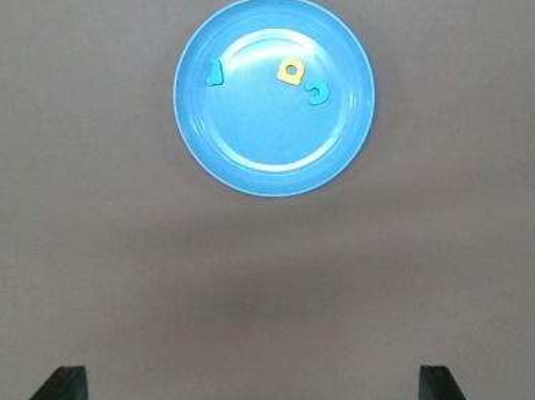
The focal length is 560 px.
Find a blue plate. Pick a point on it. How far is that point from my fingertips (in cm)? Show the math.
Where the fingertips would meet: at (255, 378), depth ≈ 16.4 cm
Blue plate: at (275, 91), depth ≈ 56.9 cm
Forward = object depth − fingertip depth = 56.9 − 16.4 = 40.5 cm
Right of the fingertips ≈ -0.5 cm
Down from the fingertips ≈ -13.8 cm
Total distance = √(forward² + right² + down²) = √(40.5² + (-0.5)² + (-13.8)²) = 42.8 cm
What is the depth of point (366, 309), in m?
0.613
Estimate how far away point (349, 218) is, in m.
0.597
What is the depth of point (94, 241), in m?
0.592
